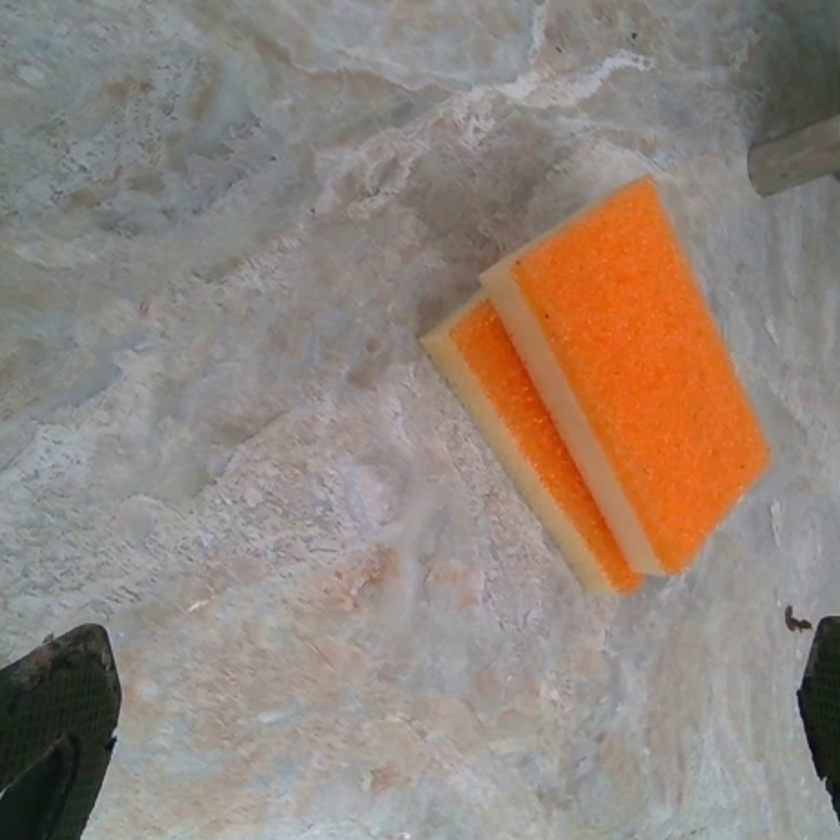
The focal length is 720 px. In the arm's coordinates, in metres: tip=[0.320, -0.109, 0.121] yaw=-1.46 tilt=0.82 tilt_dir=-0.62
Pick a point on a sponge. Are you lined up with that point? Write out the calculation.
Sponge: at (600, 303)
Spot straight below the gripper: (204, 575)
Error right in the image ≈ 0.105 m
Error up in the image ≈ 0.079 m
Image right, in the arm's axes = (cos(yaw), sin(yaw)) = (cos(-1.46), sin(-1.46)) = (0.111, -0.994)
Image up, in the arm's axes = (-sin(yaw), cos(yaw)) = (0.994, 0.111)
Move = error right × image right + error up × image up = 0.105 × (0.111, -0.994) + 0.079 × (0.994, 0.111) = (0.090, -0.096) m
Goal = tip + move = (0.320, -0.109) + (0.090, -0.096) = (0.410, -0.205) m
Length of the move = √(0.090² + (-0.096)²) = 0.132 m
Lined up (within 0.02 m)? 0.132 ≥ 0.02, so no
